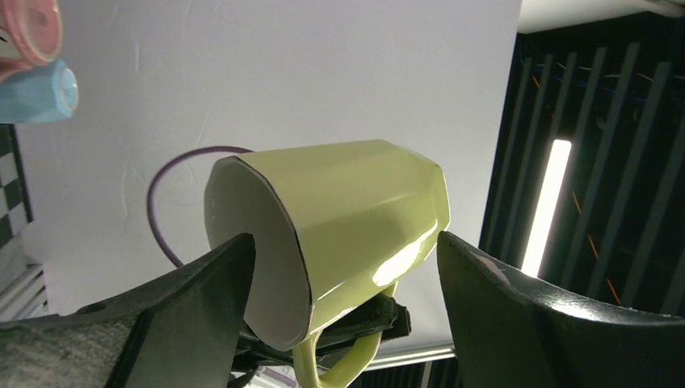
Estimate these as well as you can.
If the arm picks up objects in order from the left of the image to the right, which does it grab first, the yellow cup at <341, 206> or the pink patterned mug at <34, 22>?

the pink patterned mug

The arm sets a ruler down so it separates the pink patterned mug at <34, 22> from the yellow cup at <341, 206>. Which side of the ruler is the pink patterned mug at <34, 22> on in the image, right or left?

left

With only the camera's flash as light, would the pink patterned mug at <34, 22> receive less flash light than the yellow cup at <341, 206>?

yes

